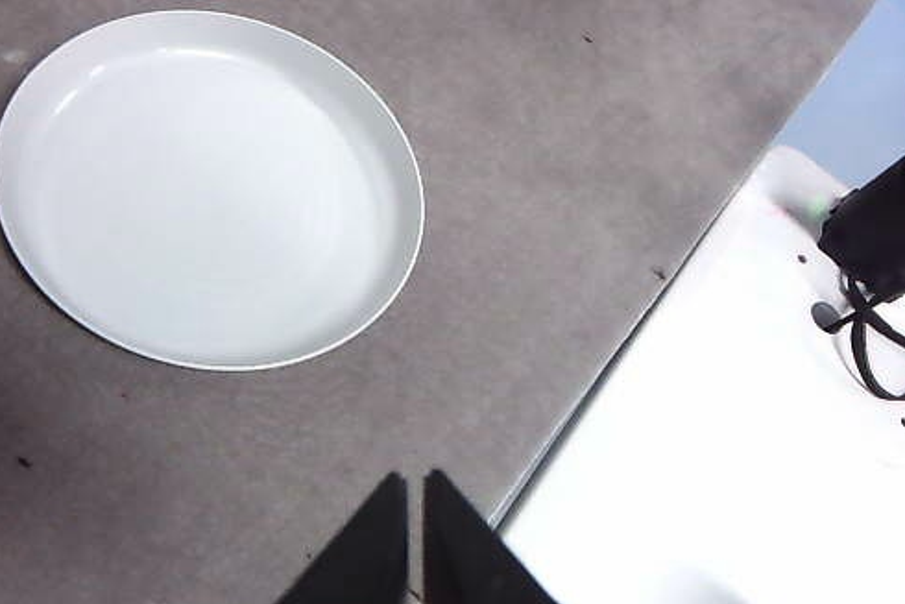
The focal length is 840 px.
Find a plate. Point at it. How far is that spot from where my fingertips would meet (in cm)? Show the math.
Where the fingertips would meet: pixel (423, 496), depth ≈ 12.3 cm
Plate: pixel (207, 191), depth ≈ 38.7 cm
Ahead = object depth - fingertip depth = 38.7 - 12.3 = 26.4 cm
Right of the fingertips ≈ -9.7 cm
Down from the fingertips ≈ -7.7 cm
Straight-line distance = √(ahead² + right² + down²) = √(26.4² + (-9.7)² + (-7.7)²) = 29.2 cm
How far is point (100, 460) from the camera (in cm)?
32.5
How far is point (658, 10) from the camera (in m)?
0.559
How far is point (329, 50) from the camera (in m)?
0.452
